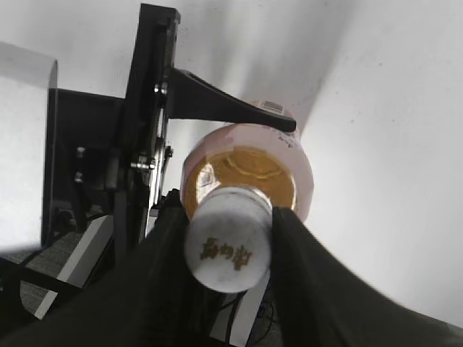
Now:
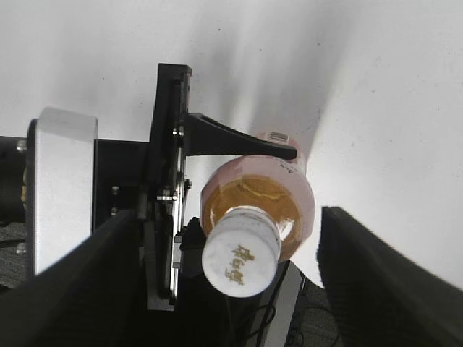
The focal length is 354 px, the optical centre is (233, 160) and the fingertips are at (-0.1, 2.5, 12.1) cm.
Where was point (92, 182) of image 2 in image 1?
[46, 140]
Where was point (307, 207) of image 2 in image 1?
[307, 189]
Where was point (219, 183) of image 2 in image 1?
[206, 154]
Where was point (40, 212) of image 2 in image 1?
out of view
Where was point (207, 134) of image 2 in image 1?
[194, 94]
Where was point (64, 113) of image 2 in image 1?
[12, 48]
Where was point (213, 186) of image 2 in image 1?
[199, 157]
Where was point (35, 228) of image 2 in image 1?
out of view
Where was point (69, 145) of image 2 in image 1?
[15, 89]
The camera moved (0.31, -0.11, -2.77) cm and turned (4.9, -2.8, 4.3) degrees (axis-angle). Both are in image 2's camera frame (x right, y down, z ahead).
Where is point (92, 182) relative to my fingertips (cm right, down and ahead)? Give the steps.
Match in image 1: (46, 140)
Lens distortion: small
Corrected for the turn = (46, 140) rotated by (-4.9, 2.8, -4.3) degrees = (68, 183)
Shift in x = 68 - 92 = -24 px
Pixels from centre = 68 - 233 = -165 px
Depth = (focal length * move right - pixels from centre * move ahead) / shift = (354 * 0.31 - (-165) * (-2.77)) / (-24) = (109.74 - 457.05) / (-24) = -347.31 / (-24) = 14.5 cm
Right of the camera = (x - centre x) * depth / focal length = (92 - 233) * 14.5 / 354 = -5.8 cm
Down from the camera = (y - centre y) * depth / focal length = (182 - 160) * 14.5 / 354 = 0.9 cm
Offset = (right, down, depth) - fingertips = (-5.8, 0.9, 14.5) - (-0.1, 2.5, 12.1) = (-5.7, -1.6, 2.4) cm
Between the fingers? no
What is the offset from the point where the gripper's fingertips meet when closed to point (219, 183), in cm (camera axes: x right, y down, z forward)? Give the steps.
Match in image 1: (206, 154)
Lens distortion: small
Corrected for the turn = (206, 154) rotated by (-4.9, 2.8, -4.3) degrees = (224, 186)
Shift in x = 224 - 219 = 5 px, too small to triangulate
Depth ~ 17.8 cm
Right of the camera = (x - centre x) * depth / focal length = (219 - 233) * 17.8 / 354 = -0.7 cm
Down from the camera = (y - centre y) * depth / focal length = (183 - 160) * 17.8 / 354 = 1.2 cm
Offset = (right, down, depth) - fingertips = (-0.7, 1.2, 17.8) - (-0.1, 2.5, 12.1) = (-0.6, -1.3, 5.7) cm
Between the fingers? no
